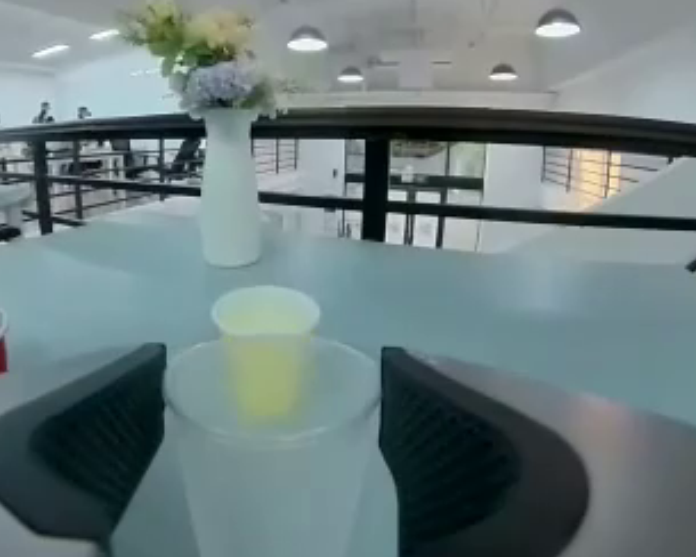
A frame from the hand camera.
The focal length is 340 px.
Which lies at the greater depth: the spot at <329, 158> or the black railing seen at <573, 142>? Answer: the spot at <329, 158>
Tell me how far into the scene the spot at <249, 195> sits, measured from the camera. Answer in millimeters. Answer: 493 millimeters
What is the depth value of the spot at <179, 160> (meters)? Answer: 4.112 meters
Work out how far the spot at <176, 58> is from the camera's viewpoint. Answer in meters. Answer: 0.351 meters
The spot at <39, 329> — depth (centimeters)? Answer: 29.1 centimeters
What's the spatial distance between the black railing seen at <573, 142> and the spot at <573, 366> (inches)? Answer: 24.4 inches
